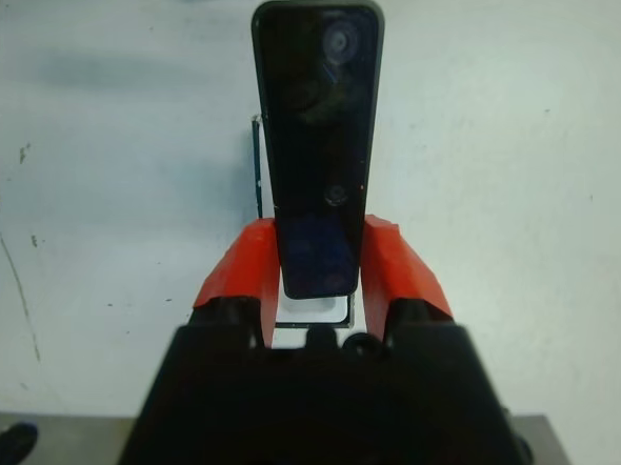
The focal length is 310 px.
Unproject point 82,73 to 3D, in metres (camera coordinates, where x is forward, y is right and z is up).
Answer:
(0.183, -0.129, 0.090)

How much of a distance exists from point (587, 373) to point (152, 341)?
275mm

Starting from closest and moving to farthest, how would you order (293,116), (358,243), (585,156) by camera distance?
(293,116)
(358,243)
(585,156)

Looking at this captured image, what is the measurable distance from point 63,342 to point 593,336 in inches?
13.27

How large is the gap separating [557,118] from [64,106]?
276mm

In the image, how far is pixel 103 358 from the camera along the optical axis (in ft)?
0.676

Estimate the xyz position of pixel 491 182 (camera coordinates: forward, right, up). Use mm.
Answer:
(176, 101, 28)

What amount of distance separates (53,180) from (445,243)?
9.36 inches

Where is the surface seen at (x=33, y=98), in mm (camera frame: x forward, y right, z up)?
(188, -162, 78)

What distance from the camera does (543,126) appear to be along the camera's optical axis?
0.560 feet

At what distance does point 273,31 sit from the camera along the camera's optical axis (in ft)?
0.257

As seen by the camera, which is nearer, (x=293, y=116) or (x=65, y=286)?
(x=293, y=116)

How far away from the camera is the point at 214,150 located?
0.598ft

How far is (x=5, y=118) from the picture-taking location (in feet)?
0.627

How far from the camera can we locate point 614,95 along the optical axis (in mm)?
165

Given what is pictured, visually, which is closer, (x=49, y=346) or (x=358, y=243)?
(x=358, y=243)

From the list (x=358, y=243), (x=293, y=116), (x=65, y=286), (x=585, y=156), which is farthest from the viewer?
(x=65, y=286)

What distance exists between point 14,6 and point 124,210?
0.132 meters

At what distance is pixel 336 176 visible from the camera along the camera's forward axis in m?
0.099

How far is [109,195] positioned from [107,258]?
3.9 cm

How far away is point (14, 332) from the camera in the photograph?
20.9 cm

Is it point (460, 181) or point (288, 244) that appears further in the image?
point (460, 181)

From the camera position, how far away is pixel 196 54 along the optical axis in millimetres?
176
